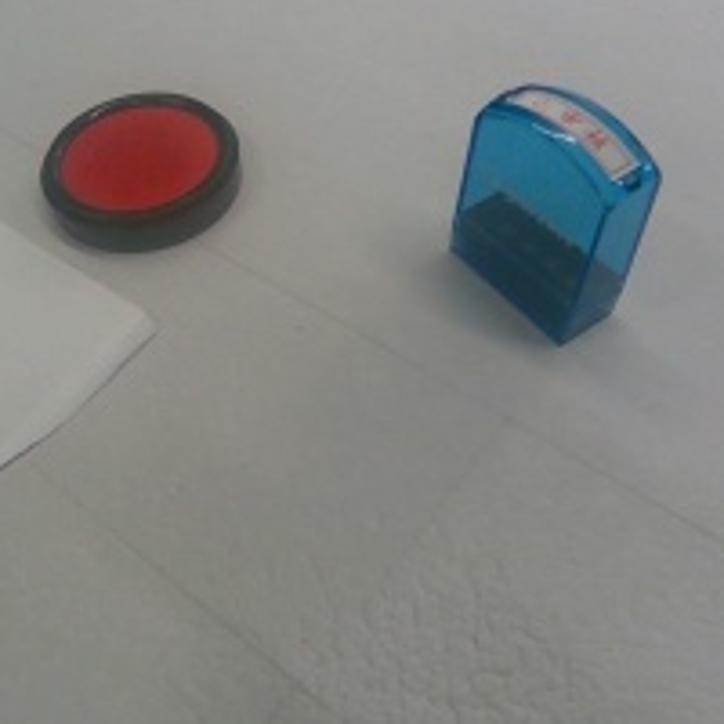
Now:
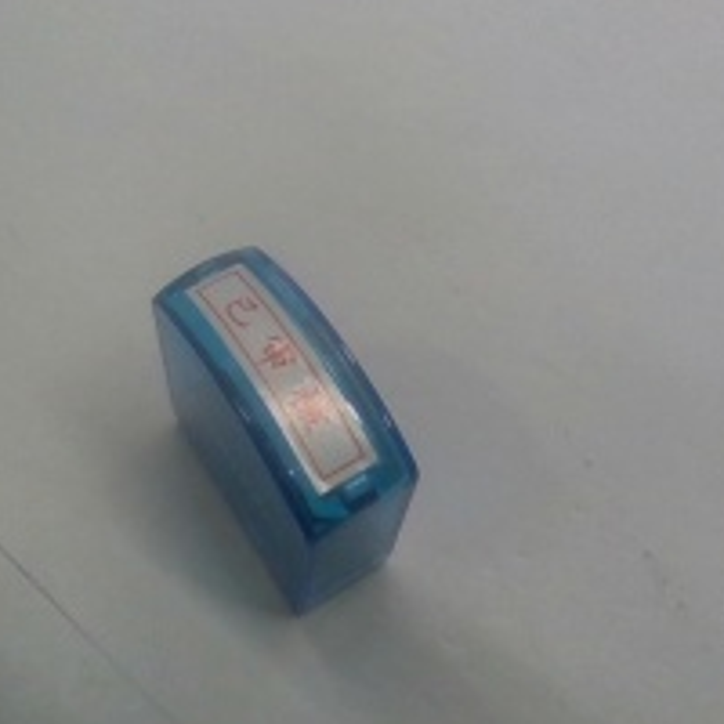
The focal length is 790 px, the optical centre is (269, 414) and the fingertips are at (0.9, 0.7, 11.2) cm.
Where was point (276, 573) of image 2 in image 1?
[541, 322]
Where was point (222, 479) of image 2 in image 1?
[490, 269]
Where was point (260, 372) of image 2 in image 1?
[563, 125]
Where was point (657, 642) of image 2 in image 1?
out of view
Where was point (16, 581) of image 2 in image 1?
[362, 342]
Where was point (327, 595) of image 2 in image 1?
[578, 331]
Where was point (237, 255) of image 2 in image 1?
[524, 86]
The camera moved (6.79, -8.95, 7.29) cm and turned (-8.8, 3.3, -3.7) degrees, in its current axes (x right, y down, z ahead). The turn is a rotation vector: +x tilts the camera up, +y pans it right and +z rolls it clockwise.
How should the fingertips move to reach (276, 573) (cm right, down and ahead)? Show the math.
In image 1: (541, 322)
Lens distortion: small
Without the rotation = (541, 322) rotated by (8.8, -3.3, 3.7) degrees = (507, 215)
Disparity in y = 215 - 573 = -358 px
Pixels from centre = 215 - 414 = -199 px
Depth = (focal length * move down - pixels from centre * move ahead) / disparity = (790 * (-8.95) - (-199) * 7.29) / (-358) = (-7070.5 - (-1450.71)) / (-358) = -5619.79 / (-358) = 15.7 cm
Right of the camera = (x - centre x) * depth / focal length = (276 - 269) * 15.7 / 790 = 0.1 cm
Down from the camera = (y - centre y) * depth / focal length = (573 - 414) * 15.7 / 790 = 3.2 cm
Offset = (right, down, depth) - fingertips = (0.1, 3.2, 15.7) - (0.9, 0.7, 11.2) = (-0.8, 2.5, 4.5) cm
Is that point where the fingertips would close? no
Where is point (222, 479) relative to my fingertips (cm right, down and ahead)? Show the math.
In image 1: (490, 269)
Lens distortion: small
Without the rotation = (490, 269) rotated by (8.8, -3.3, 3.7) degrees = (462, 156)
Disparity in y = 156 - 479 = -323 px
Pixels from centre = 156 - 414 = -258 px
Depth = (focal length * move down - pixels from centre * move ahead) / disparity = (790 * (-8.95) - (-258) * 7.29) / (-323) = (-7070.5 - (-1880.82)) / (-323) = -5189.68 / (-323) = 16.1 cm
Right of the camera = (x - centre x) * depth / focal length = (222 - 269) * 16.1 / 790 = -1.0 cm
Down from the camera = (y - centre y) * depth / focal length = (479 - 414) * 16.1 / 790 = 1.3 cm
Offset = (right, down, depth) - fingertips = (-1.0, 1.3, 16.1) - (0.9, 0.7, 11.2) = (-1.9, 0.6, 4.9) cm
Is that point where the fingertips would close? no
